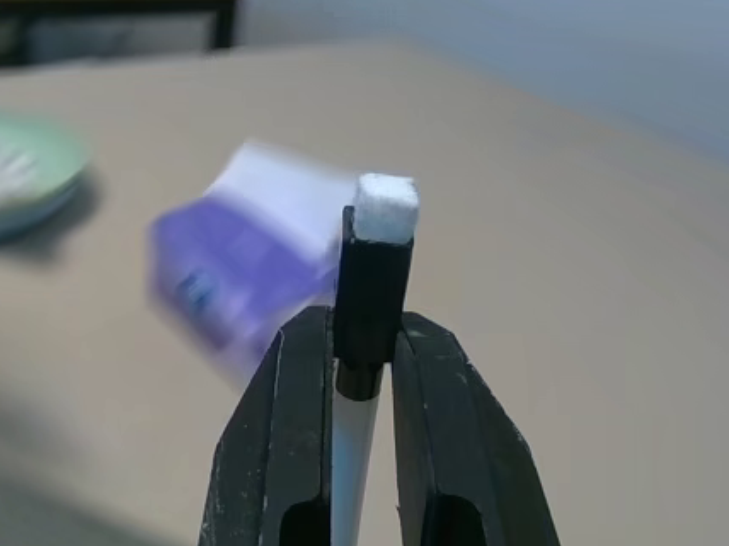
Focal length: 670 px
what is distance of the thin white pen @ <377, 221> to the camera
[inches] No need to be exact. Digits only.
4
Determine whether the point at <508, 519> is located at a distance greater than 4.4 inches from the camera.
no
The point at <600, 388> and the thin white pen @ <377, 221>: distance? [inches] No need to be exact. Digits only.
15
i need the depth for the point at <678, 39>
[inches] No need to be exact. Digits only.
52
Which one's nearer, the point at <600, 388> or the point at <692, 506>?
point at <692, 506>
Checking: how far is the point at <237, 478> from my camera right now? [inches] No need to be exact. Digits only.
3
